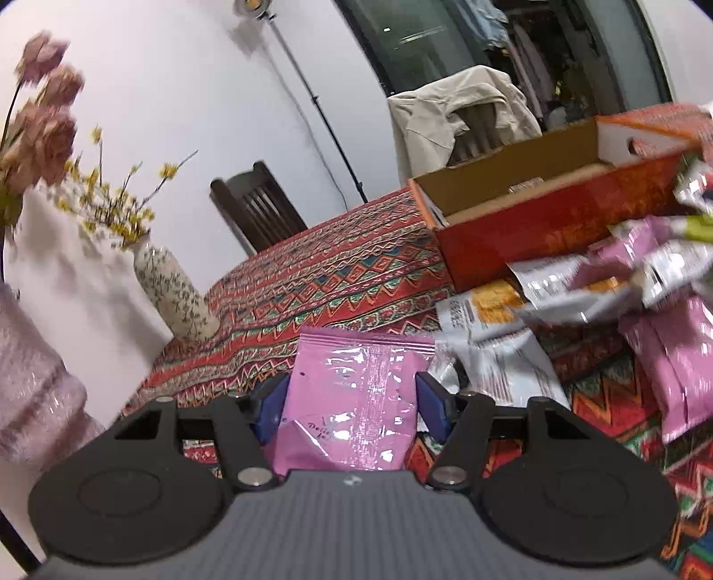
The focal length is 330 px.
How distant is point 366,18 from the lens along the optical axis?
1487 millimetres

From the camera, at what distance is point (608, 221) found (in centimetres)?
22.1

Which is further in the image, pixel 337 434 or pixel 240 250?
pixel 240 250

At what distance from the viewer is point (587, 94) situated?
253.0 centimetres

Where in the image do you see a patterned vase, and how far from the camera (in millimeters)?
[172,290], 435 millimeters

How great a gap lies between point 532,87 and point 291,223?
2.813 metres

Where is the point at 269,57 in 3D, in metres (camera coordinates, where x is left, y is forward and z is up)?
(0.460, 1.448, 1.318)

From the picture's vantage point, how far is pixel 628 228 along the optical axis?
0.652ft

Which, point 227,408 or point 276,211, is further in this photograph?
point 276,211

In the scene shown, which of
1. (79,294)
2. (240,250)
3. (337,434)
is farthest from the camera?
(240,250)

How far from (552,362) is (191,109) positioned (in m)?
1.103

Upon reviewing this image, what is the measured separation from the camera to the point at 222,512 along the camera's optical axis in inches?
1.84

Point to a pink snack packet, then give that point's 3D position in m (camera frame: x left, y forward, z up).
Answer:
[357, 402], at (-0.002, 0.140, -0.046)

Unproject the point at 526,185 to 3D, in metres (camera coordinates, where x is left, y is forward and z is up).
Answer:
(-0.250, 0.417, 0.161)

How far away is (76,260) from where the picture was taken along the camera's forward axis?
0.394 metres

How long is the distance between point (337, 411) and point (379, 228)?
43.9 centimetres

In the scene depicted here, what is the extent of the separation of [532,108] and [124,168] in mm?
3323

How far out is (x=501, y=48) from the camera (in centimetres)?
222.9

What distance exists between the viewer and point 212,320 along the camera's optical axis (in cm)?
48.6
